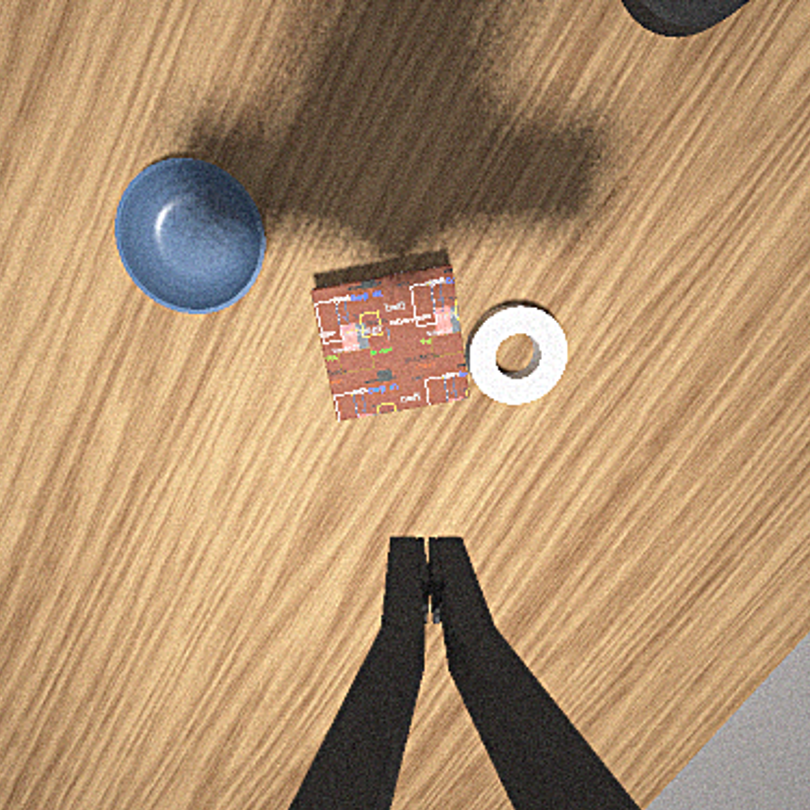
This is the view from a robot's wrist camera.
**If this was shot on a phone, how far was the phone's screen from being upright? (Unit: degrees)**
74 degrees

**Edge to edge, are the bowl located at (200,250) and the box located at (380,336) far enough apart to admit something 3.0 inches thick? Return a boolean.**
False

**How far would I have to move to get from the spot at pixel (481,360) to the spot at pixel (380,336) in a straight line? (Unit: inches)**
3.0 inches

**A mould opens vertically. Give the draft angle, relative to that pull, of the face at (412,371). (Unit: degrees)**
90 degrees

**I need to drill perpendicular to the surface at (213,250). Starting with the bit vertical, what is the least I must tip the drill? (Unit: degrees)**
0 degrees

